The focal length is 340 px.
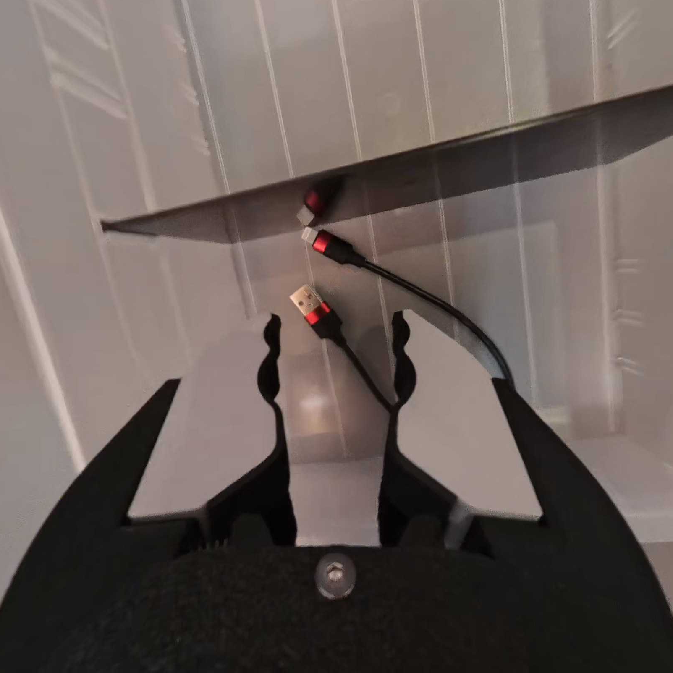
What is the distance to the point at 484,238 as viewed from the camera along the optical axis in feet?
0.530

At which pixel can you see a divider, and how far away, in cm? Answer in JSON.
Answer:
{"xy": [505, 146], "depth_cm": 9.8}

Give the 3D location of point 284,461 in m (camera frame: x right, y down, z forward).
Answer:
(-0.011, 0.027, 0.074)

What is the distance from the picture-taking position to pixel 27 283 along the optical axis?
87 millimetres

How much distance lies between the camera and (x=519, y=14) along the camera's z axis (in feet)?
0.472

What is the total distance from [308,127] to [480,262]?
0.106 meters

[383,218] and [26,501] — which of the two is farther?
[26,501]

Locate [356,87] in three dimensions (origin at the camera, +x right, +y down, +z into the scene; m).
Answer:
(0.009, -0.115, 0.158)

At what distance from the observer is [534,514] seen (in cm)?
6.0

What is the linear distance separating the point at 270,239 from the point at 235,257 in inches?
0.85

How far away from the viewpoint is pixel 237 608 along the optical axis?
46mm

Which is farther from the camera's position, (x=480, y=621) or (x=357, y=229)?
(x=357, y=229)

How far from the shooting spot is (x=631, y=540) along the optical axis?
5.6cm

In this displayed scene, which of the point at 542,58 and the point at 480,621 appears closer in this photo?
the point at 480,621

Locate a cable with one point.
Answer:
[431,299]

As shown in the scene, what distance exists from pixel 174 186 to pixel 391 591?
0.161m

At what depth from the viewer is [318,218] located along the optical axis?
0.499 ft

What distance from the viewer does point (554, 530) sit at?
0.057m

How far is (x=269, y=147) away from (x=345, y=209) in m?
0.058
